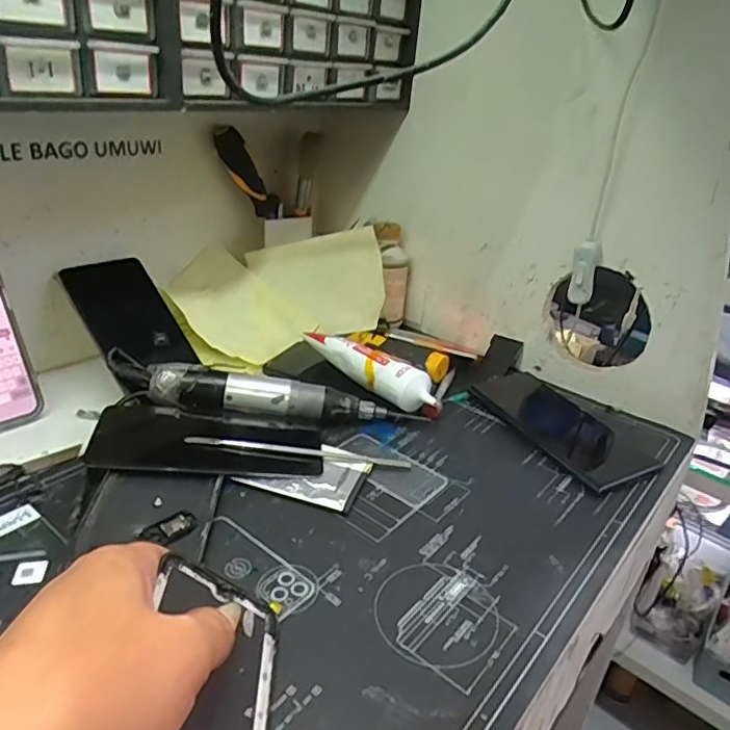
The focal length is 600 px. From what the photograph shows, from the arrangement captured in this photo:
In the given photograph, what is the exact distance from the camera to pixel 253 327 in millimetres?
624

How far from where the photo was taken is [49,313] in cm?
52.9

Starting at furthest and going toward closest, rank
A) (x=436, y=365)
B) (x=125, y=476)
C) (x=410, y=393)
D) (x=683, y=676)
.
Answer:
(x=683, y=676) > (x=436, y=365) > (x=410, y=393) > (x=125, y=476)

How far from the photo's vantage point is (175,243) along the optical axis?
605 mm

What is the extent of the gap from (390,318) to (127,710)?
51.4 cm

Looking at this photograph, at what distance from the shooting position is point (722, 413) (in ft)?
3.164

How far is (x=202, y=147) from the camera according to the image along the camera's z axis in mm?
597

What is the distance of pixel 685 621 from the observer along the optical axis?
36.30 inches

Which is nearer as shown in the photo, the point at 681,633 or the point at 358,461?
the point at 358,461

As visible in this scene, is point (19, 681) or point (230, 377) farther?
point (230, 377)

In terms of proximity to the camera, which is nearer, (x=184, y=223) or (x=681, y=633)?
(x=184, y=223)

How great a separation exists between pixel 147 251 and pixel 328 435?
0.261m

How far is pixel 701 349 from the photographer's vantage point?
52.2 centimetres

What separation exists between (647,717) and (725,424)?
563mm

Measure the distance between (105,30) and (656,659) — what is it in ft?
3.374

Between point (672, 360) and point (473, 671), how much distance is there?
0.356 meters

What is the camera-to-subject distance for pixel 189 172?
59.5 cm

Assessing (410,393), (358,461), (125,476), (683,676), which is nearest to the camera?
(125,476)

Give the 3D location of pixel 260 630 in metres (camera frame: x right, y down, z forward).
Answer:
(-0.056, 0.142, 0.317)

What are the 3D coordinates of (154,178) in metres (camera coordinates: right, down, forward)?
(-0.201, -0.178, 0.569)

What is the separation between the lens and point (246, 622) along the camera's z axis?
12.30 inches

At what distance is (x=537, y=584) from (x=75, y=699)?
0.902 feet

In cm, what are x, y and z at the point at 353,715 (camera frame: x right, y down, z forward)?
(-0.6, 17.0, 28.8)
